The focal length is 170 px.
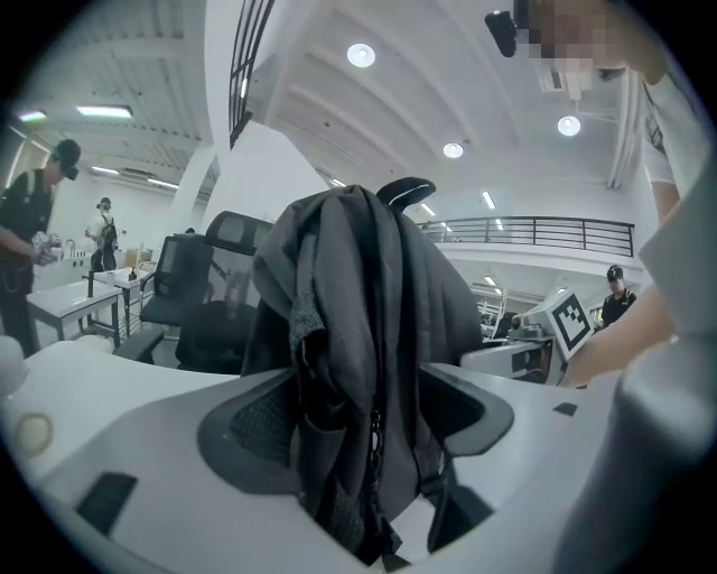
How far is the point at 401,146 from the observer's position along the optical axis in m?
4.736

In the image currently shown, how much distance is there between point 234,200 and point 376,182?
6.095m

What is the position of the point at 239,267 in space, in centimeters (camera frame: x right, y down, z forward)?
(-55.3, -8.3, 67.5)

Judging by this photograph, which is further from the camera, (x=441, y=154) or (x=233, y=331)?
(x=441, y=154)

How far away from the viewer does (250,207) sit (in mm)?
2590

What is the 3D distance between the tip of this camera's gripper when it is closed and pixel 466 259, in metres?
5.169

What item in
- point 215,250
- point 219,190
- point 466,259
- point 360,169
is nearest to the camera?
point 215,250

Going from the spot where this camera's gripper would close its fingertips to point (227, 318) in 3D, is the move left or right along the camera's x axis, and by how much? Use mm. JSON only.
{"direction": "left", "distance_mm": 610}

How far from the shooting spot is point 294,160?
2.925 m

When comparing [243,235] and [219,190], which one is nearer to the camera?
[243,235]

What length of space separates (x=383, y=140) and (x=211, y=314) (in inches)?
261.08

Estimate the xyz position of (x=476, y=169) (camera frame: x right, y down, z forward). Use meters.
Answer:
(3.862, -3.843, 4.286)

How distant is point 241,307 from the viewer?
67.4 centimetres

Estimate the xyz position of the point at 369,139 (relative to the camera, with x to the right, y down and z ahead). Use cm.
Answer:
(30.8, -498.0, 469.3)

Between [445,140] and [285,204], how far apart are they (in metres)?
5.238

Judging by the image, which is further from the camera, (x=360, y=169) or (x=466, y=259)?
(x=360, y=169)

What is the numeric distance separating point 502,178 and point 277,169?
6.473 meters

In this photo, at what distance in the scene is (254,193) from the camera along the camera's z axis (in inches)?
102.08

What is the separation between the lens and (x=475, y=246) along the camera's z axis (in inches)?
156.38

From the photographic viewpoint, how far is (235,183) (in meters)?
2.365

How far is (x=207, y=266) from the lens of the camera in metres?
0.599

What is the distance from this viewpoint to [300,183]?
3.098 meters

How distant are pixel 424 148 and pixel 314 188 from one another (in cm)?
425.7

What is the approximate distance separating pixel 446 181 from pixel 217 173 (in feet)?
22.504

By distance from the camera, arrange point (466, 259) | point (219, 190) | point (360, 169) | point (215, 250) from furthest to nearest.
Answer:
point (360, 169), point (466, 259), point (219, 190), point (215, 250)

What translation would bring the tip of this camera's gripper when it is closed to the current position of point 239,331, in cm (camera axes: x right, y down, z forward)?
(-56.2, 15.7, 55.5)

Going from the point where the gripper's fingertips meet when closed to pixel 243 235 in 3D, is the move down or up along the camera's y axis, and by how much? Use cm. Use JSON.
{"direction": "up", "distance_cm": 28.3}
